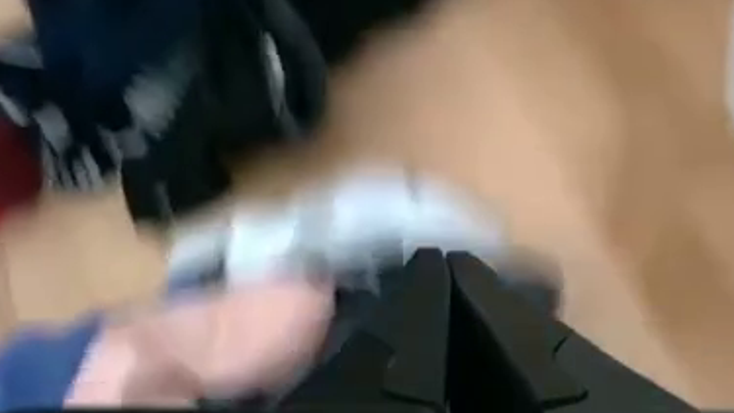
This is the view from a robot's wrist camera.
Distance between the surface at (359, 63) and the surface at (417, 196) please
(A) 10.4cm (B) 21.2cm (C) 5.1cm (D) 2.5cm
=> A
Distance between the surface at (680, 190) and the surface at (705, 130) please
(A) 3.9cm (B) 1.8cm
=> A
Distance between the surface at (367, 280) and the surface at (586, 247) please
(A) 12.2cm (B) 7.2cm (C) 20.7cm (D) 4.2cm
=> A
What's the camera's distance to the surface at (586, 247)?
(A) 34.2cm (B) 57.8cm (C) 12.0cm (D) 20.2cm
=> A
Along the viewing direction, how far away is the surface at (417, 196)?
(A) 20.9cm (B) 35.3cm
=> B
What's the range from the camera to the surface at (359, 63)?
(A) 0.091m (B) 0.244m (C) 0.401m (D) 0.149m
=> C
